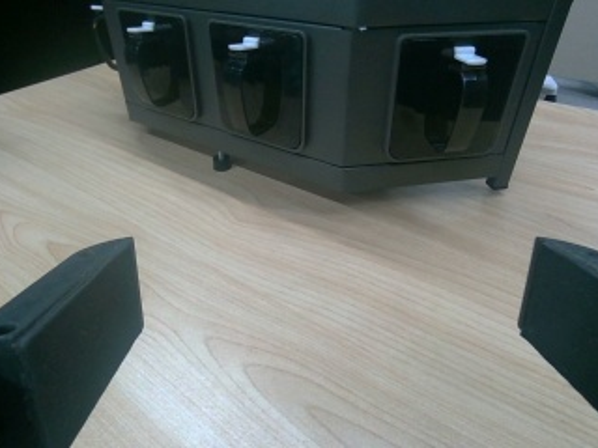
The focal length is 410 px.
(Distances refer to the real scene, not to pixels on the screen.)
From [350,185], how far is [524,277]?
0.124 m

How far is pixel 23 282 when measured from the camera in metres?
0.250

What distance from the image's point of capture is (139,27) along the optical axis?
1.096ft

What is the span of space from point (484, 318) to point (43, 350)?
0.720ft

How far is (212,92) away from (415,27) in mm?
162

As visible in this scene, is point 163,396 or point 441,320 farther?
point 441,320

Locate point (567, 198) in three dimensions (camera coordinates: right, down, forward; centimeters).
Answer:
(20.9, -2.0, 31.8)

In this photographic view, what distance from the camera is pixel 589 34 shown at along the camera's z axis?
1.373m

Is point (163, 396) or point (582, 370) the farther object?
point (163, 396)

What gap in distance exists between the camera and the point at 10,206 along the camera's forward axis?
1.044 ft

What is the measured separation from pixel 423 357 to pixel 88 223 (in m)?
0.247

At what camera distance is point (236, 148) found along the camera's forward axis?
1.103 ft

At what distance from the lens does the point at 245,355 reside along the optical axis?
0.207m

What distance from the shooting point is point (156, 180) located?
346 mm

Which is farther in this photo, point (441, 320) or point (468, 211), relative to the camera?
point (468, 211)

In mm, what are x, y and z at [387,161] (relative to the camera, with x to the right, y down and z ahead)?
(62, -44, 283)

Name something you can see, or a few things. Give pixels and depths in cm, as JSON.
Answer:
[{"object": "rack", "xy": [339, 84], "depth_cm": 25.1}]

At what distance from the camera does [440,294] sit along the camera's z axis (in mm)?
239
